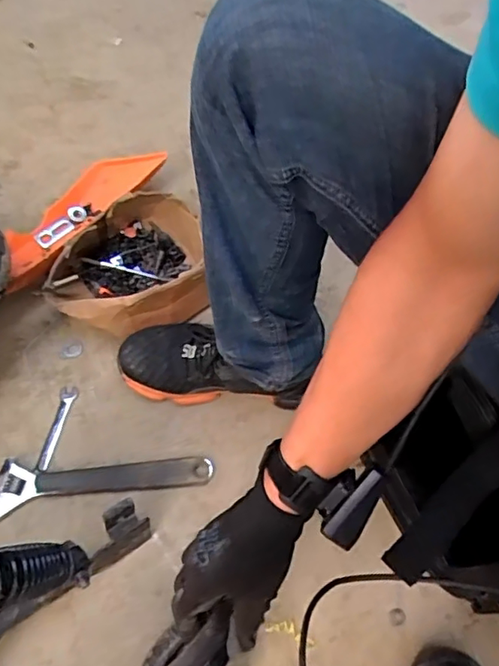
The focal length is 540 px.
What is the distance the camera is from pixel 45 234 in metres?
0.811

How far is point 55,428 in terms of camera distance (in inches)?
27.51

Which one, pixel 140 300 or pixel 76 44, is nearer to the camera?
pixel 140 300

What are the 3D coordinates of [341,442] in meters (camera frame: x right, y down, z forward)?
(0.069, 0.081, 0.405)

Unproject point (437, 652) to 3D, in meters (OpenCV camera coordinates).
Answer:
(0.201, 0.341, 0.583)

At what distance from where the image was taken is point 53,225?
82.3 centimetres

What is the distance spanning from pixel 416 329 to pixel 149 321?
0.439m

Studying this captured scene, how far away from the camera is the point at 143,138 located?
93.5cm

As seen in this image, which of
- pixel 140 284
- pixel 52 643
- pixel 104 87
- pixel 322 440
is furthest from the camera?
pixel 104 87

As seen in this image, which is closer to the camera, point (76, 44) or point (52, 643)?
point (52, 643)

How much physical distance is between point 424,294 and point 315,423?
0.408 feet

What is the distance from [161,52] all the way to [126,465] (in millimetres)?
805

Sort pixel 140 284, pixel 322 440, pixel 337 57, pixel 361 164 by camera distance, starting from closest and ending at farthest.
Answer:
pixel 337 57, pixel 361 164, pixel 322 440, pixel 140 284

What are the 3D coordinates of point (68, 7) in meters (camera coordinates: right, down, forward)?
(-0.352, -0.630, 1.049)

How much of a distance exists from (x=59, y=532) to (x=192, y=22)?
1.024 meters

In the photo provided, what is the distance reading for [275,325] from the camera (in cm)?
54.7

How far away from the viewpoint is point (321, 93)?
0.325 m

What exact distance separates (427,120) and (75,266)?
56.5 centimetres

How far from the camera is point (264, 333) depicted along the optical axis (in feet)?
1.787

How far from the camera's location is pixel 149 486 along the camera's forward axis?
0.665m

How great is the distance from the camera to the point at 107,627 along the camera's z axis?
0.596m

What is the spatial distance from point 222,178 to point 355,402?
0.656 ft

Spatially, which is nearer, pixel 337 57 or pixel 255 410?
pixel 337 57
